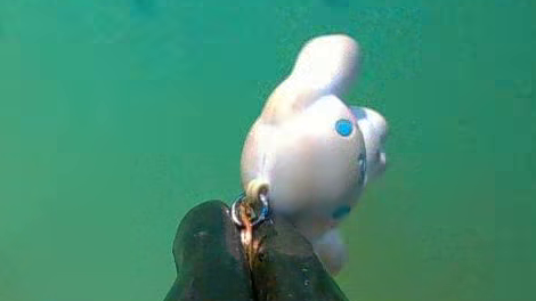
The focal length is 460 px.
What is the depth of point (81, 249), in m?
0.310
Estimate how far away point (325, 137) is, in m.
0.095
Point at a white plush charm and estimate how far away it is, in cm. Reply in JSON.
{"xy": [313, 147], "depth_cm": 9.5}
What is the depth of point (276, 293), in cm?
6.7
